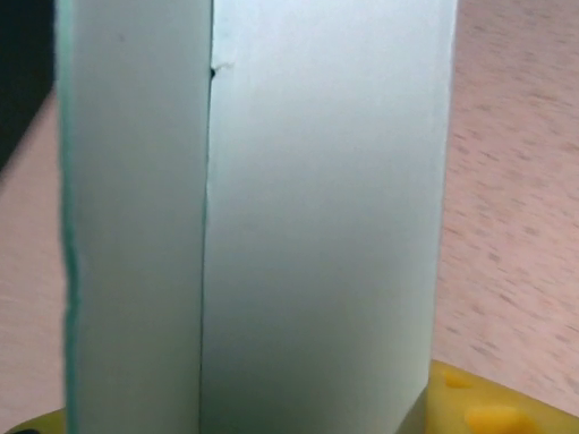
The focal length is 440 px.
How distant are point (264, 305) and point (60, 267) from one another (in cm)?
40.1

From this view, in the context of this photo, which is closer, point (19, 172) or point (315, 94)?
point (315, 94)

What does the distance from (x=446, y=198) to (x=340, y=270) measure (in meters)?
0.218

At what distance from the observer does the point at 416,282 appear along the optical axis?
0.065 metres

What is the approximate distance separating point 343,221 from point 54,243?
1.409 ft

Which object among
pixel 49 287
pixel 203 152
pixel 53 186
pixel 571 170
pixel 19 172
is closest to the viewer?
pixel 203 152

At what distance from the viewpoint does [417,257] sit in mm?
65

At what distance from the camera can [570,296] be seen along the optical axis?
21.5 cm

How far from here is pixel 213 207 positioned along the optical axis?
6.4 cm

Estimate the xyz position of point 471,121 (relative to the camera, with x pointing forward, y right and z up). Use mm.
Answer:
(275, 115, 60)

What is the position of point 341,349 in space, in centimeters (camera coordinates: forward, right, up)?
(6.5, 0.8, -2.0)

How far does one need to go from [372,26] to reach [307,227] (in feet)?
0.100

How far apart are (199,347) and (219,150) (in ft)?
0.095

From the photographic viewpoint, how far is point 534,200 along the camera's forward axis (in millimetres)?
240

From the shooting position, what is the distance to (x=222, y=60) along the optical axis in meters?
0.064

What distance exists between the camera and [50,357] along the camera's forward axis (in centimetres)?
36.9

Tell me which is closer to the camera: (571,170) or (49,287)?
(571,170)

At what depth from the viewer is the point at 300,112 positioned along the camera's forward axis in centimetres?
6.4

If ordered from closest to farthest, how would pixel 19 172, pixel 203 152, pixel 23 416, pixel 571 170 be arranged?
pixel 203 152 → pixel 571 170 → pixel 23 416 → pixel 19 172

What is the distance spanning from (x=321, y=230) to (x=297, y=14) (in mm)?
31

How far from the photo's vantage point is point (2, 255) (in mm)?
456

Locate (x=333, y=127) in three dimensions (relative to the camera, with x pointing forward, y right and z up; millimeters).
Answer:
(64, 6, 13)

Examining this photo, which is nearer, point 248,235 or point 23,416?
point 248,235
